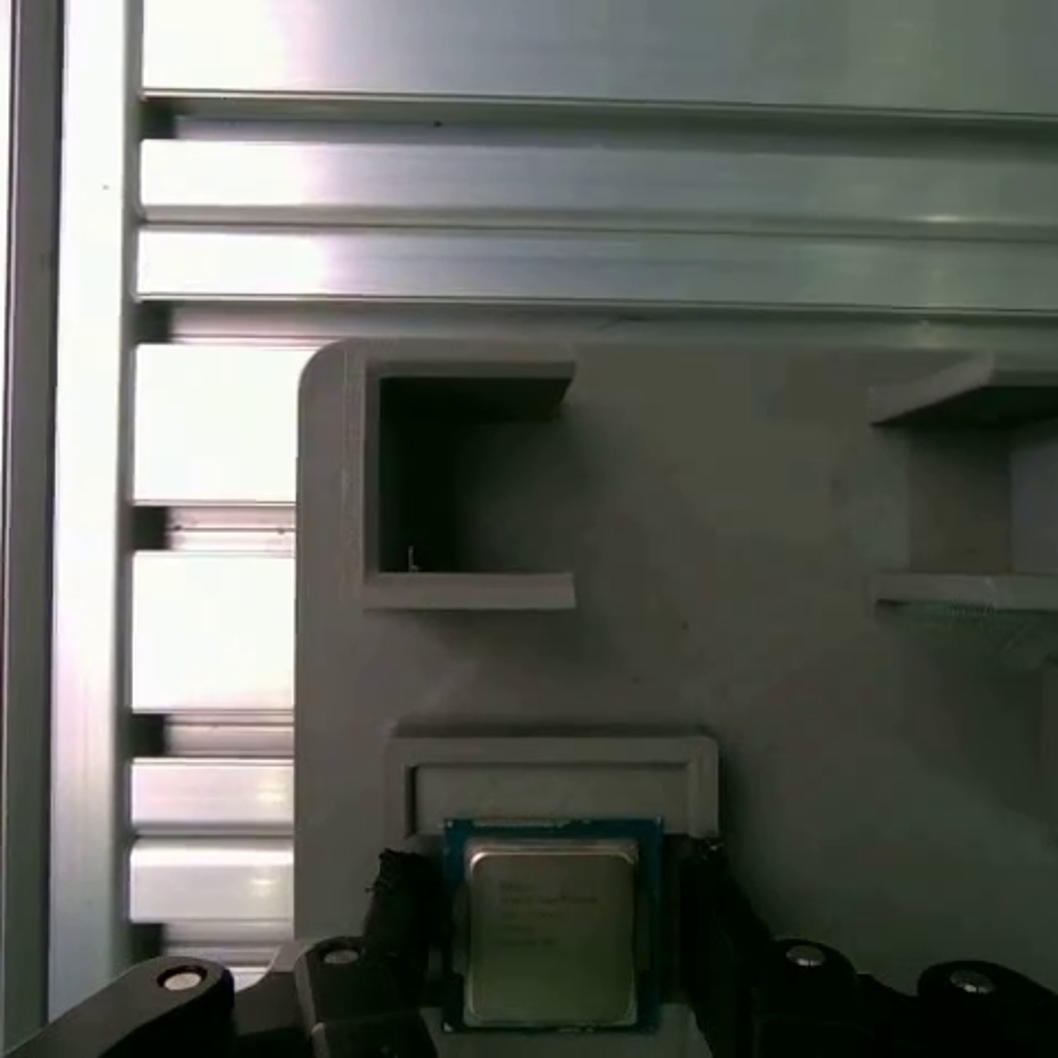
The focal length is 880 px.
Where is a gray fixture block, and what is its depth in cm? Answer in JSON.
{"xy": [1056, 473], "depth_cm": 15.1}
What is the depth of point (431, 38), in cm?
17.1
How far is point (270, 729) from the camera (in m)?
0.170
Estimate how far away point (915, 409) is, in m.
0.152
